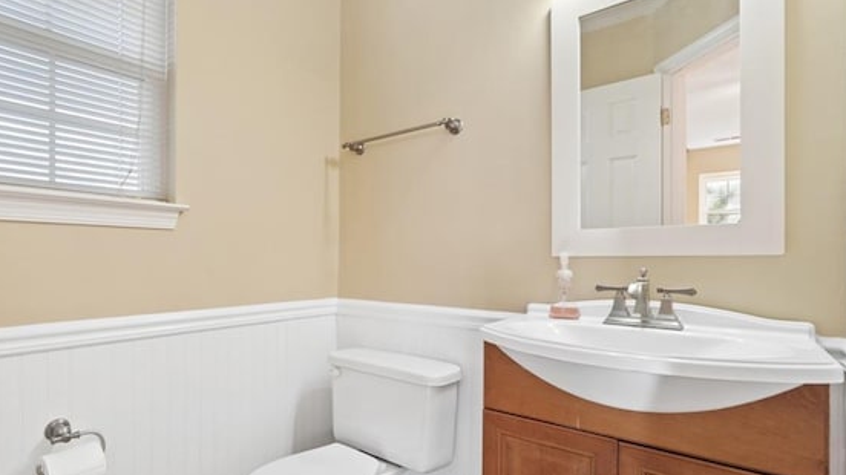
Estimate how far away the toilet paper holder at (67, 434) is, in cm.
119.2
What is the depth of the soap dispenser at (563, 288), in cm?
132.7
